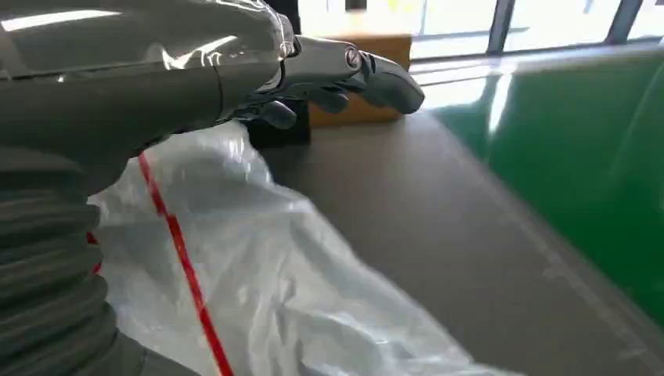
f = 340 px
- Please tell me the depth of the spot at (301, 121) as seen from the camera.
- Around 13.4 in
